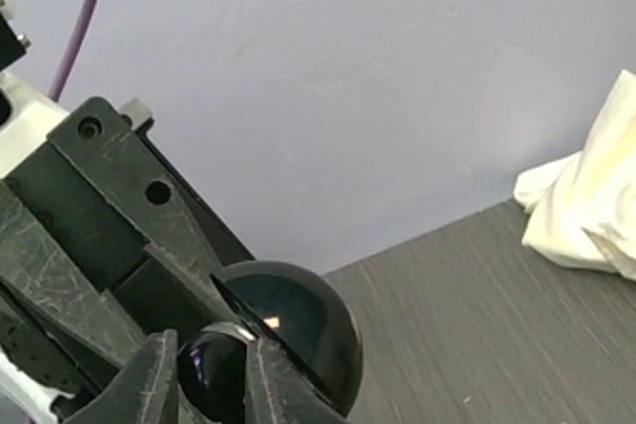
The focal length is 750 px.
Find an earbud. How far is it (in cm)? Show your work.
Pixel: (213, 371)
Edges: (209, 419), (218, 323)
Size in pixels = sqrt((218 - 209)**2 + (419 - 323)**2) = 96 px
Actual size ~ 2.1 cm
Depth = focal length * actual size / size in pixels = 750 * 2.1 / 96 = 16.4 cm
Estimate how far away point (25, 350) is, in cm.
38.7
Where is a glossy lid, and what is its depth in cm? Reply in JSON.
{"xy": [295, 331], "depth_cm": 14.8}
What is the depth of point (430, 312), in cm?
61.9
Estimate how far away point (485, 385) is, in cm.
53.4
